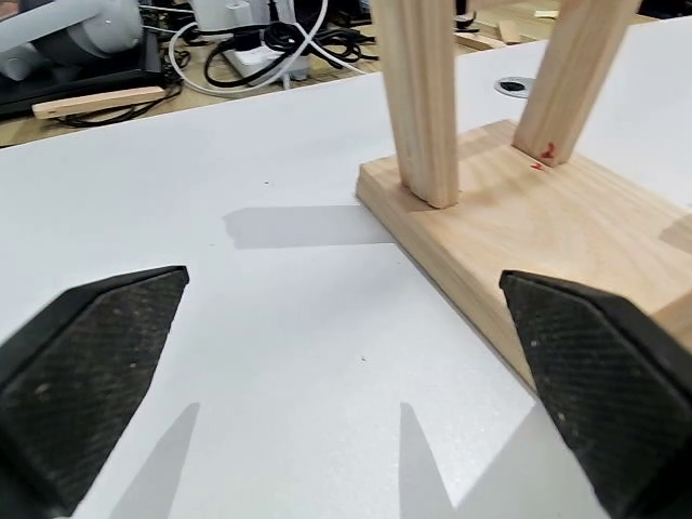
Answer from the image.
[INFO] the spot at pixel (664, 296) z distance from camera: 146 mm
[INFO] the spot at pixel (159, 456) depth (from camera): 135 mm
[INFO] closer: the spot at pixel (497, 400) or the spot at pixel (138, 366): the spot at pixel (138, 366)
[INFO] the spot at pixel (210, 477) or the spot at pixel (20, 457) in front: the spot at pixel (20, 457)
